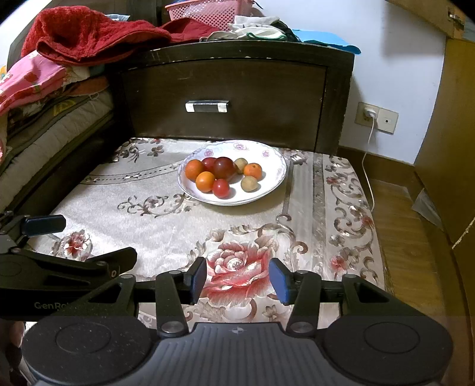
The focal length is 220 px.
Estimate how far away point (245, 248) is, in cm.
28.0
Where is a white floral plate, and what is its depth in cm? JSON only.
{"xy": [259, 153], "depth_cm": 40.3}
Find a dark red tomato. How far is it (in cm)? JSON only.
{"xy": [220, 186], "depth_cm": 32.9}
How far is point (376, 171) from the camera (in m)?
0.788
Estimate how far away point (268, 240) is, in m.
0.288
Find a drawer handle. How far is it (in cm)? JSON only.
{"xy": [193, 106], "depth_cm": 40.8}
